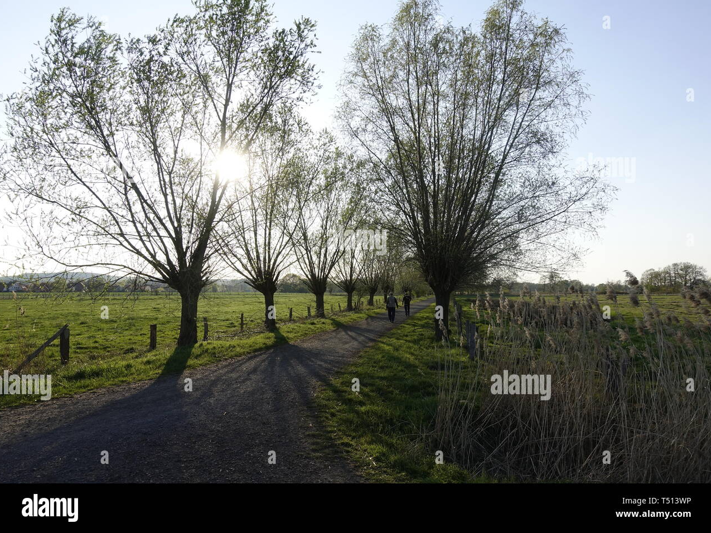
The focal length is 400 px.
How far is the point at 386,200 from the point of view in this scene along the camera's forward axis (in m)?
16.9

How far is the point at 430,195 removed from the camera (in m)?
16.8

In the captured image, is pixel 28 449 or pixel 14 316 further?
pixel 14 316

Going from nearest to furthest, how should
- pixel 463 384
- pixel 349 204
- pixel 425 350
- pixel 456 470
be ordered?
pixel 456 470 < pixel 463 384 < pixel 425 350 < pixel 349 204

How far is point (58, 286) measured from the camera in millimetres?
13145

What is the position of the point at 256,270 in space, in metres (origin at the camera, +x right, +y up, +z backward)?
(-5.76, -0.22, -23.32)

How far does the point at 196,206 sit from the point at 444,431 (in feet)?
41.8

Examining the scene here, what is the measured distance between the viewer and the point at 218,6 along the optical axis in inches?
572

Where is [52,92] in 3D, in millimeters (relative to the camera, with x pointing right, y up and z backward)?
(-9917, 5694, -13155)

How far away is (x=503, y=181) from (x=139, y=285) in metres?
14.2

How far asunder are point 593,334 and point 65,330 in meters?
15.7

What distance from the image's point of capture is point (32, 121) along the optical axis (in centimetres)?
1312

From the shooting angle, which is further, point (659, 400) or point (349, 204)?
point (349, 204)

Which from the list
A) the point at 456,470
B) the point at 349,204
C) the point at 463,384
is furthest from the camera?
the point at 349,204

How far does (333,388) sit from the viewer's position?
9.40 m

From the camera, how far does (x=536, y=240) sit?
50.3ft

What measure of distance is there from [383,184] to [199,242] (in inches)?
306

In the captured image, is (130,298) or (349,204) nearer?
(130,298)

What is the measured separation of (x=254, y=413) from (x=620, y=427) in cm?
611

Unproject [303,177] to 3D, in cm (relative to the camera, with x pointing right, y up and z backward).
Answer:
(-308, 523, -2363)

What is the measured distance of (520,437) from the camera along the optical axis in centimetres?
663

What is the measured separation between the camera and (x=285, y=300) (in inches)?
2887

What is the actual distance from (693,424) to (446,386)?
3487mm
